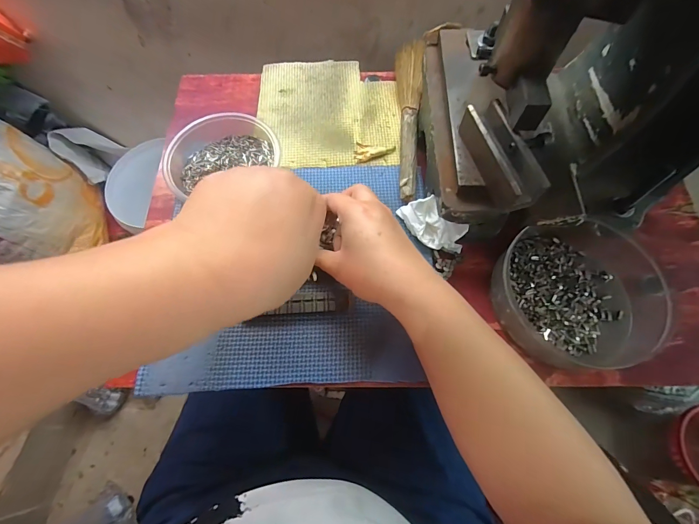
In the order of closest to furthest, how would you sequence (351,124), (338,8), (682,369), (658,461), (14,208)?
(682,369) < (351,124) < (338,8) < (14,208) < (658,461)

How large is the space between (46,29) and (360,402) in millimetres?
943

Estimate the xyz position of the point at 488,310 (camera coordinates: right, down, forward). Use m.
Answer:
(0.136, 0.047, 0.329)

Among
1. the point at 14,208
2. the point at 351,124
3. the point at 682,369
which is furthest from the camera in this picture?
the point at 14,208

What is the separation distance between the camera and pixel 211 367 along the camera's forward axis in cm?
30.2

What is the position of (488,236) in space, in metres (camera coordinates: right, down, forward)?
(0.144, -0.026, 0.349)

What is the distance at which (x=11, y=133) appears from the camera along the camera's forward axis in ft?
2.329

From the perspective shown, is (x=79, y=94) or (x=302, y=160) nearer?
(x=302, y=160)

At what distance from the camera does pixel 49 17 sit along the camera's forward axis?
2.188 feet

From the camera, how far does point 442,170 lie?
0.987 ft

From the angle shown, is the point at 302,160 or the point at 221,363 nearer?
the point at 221,363

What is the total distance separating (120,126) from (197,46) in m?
0.423

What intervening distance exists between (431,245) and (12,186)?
33.64 inches

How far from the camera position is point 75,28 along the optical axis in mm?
686

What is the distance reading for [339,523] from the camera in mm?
282

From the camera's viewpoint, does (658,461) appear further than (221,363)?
Yes

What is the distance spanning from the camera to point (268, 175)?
19.1 cm

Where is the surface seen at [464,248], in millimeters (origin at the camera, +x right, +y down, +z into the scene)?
(121, -14, 352)

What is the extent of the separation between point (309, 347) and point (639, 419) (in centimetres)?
107.7

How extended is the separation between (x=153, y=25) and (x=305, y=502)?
781 millimetres

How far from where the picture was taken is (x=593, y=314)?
12.60 inches

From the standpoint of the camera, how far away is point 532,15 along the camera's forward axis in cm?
22.6

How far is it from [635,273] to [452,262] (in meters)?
0.177
